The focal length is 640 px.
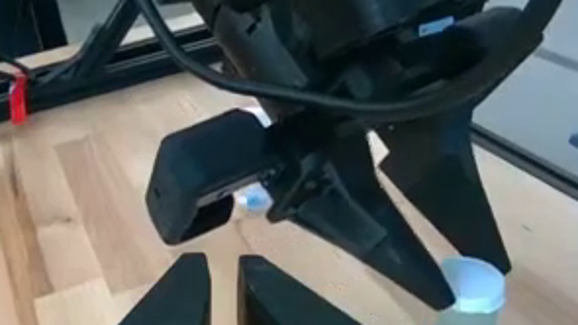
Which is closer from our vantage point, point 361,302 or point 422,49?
point 422,49

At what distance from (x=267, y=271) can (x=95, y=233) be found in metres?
0.339

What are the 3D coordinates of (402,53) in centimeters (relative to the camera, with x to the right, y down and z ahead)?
(4.2, -4.1, 25.5)

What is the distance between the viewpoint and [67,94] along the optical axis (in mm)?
594

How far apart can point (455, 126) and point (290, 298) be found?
0.207 meters

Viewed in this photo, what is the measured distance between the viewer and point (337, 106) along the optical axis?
247 mm

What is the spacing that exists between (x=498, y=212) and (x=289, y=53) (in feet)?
0.676

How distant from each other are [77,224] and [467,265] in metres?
0.261

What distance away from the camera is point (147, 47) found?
65.3cm

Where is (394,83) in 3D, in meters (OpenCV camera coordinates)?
(0.039, -0.030, 0.254)

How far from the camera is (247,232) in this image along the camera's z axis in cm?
40.3

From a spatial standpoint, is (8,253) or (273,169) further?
(8,253)

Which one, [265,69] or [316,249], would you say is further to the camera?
[316,249]

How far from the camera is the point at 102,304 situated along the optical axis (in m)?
0.351

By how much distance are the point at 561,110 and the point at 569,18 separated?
0.907 meters

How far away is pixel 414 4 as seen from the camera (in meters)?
0.232

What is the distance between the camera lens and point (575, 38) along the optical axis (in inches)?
111.70

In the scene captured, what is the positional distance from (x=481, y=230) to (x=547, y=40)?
2791mm

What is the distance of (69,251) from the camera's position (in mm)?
395

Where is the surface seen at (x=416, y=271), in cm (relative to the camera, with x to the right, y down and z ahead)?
(4.7, 4.2, 25.6)

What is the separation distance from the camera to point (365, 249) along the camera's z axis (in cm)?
25.8

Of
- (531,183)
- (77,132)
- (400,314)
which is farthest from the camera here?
(77,132)

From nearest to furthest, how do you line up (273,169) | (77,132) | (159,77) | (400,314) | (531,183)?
(273,169) → (400,314) → (531,183) → (77,132) → (159,77)
